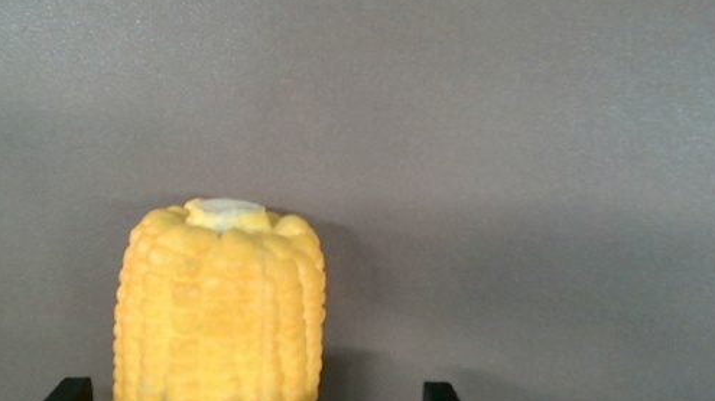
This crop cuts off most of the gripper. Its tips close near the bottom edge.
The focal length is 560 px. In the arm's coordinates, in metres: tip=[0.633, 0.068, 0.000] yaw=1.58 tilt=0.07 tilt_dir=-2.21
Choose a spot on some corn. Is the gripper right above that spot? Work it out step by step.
Corn: pixel (220, 296)
Going straight down, the gripper lands at: (263, 394)
Error right in the picture ≈ -0.004 m
Error up in the picture ≈ 0.040 m
Picture right, in the arm's axes = (cos(yaw), sin(yaw)) = (cos(1.58), sin(1.58)) = (-0.009, 1.000)
Picture up, in the arm's axes = (-sin(yaw), cos(yaw)) = (-1.000, -0.009)
Move = error right × picture right + error up × picture up = -0.004 × (-0.009, 1.000) + 0.040 × (-1.000, -0.009) = (-0.040, -0.004) m
Goal = tip + move = (0.633, 0.068) + (-0.040, -0.004) = (0.593, 0.064) m
Distance to move = √((-0.040)² + (-0.004)²) = 0.040 m
Lined up (within 0.02 m)? 0.040 ≥ 0.02, so no
